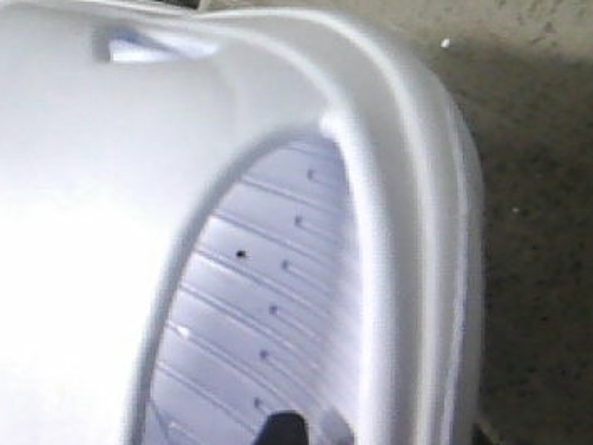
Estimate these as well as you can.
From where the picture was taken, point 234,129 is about 13 centimetres away.
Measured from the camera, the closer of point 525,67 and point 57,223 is point 57,223.
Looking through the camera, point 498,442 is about 21 centimetres away.
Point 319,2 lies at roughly 47 centimetres from the camera.
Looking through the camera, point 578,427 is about 19 centimetres away.
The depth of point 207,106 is 13 centimetres.
